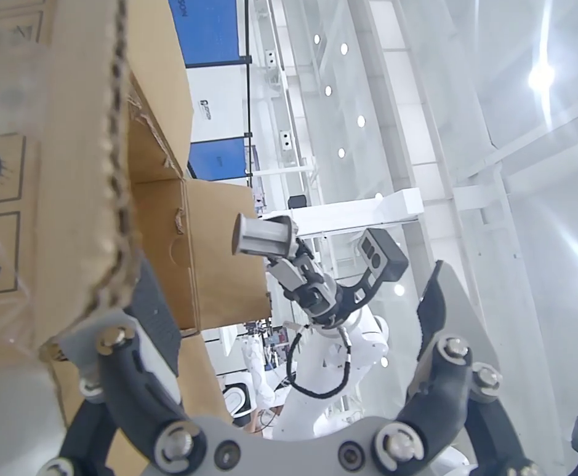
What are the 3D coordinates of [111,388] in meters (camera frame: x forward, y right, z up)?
(0.066, -0.042, -0.036)

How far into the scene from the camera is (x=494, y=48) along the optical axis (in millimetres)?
4261

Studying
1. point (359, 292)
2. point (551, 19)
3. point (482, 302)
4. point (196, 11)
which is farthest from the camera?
point (482, 302)

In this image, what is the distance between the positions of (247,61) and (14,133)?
3.243 metres

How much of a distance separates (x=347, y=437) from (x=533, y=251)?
18.159 feet

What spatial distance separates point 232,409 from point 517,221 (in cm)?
484.3

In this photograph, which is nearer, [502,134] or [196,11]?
[196,11]

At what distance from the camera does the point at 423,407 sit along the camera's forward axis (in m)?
0.064

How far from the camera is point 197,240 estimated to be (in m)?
0.436

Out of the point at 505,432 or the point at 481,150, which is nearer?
the point at 505,432

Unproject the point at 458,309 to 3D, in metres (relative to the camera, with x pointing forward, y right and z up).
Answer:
(0.097, 0.057, -0.024)

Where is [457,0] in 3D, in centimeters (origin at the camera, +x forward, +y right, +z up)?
(461.0, 271.7, 387.5)

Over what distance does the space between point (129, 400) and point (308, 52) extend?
8.816 meters

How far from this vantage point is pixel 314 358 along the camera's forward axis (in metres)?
0.474

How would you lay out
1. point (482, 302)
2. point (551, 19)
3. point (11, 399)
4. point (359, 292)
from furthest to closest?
point (482, 302) > point (551, 19) > point (359, 292) > point (11, 399)

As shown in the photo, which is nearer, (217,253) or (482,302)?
(217,253)

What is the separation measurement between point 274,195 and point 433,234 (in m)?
3.568

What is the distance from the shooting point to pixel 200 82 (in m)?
3.050

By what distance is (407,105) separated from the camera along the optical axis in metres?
5.381

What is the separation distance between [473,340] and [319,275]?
279 mm

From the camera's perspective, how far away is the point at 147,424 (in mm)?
62

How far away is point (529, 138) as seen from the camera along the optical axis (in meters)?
4.042

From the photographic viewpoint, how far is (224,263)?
44.8 cm
